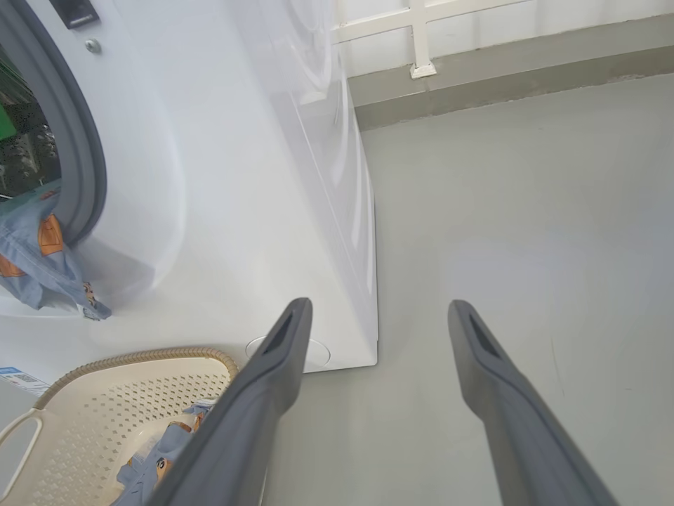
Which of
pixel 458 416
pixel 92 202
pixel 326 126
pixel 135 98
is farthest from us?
pixel 458 416

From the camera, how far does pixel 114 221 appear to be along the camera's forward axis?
32.3 cm

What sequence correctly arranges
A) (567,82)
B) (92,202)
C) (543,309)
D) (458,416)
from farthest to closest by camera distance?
(567,82) → (543,309) → (458,416) → (92,202)

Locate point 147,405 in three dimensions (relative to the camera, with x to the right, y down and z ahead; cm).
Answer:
(-26.7, 21.7, 50.6)

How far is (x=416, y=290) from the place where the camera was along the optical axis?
0.544 metres

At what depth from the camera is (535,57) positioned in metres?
0.876

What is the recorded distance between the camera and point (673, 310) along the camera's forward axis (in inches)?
15.61

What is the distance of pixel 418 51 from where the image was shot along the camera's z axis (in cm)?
90.2

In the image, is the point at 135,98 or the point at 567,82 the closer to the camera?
the point at 135,98

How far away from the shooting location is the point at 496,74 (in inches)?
33.77

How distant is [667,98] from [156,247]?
105.8 centimetres

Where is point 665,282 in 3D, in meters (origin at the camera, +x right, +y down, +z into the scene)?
(0.455, 0.042, 0.423)

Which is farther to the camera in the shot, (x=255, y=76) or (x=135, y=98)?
(x=135, y=98)

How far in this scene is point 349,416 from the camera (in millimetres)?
444

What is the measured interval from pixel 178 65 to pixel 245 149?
6.0 cm

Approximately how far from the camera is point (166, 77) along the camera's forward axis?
0.694 feet

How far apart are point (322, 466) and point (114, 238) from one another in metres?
0.340

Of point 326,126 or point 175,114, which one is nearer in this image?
point 175,114

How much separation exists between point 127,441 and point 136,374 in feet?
0.446

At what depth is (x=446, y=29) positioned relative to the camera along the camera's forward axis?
0.973 meters

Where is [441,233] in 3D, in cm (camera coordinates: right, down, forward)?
(19.2, -3.4, 61.4)

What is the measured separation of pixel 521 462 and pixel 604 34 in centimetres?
127.7

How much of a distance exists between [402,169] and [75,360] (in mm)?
681
